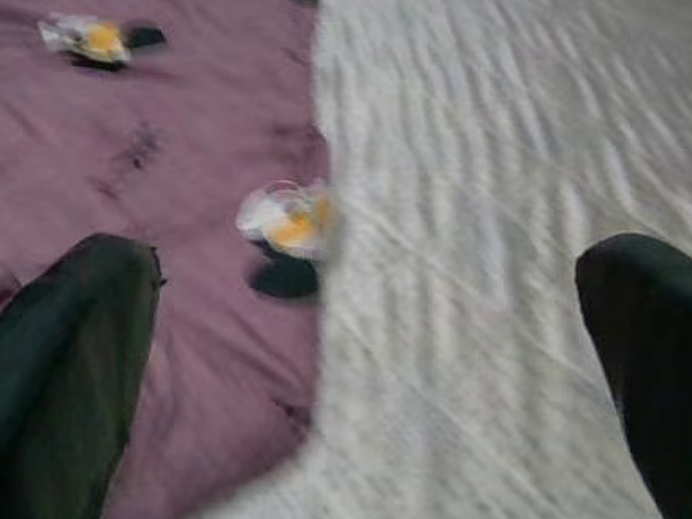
distance from camera to the spot at (217, 454)?
=> ~377 millimeters
distance from camera to the spot at (467, 440)?
=> ~441 millimeters
distance from camera to the spot at (27, 130)?
=> ~568 millimeters
distance from camera to the spot at (648, 290)?
=> ~85 millimeters
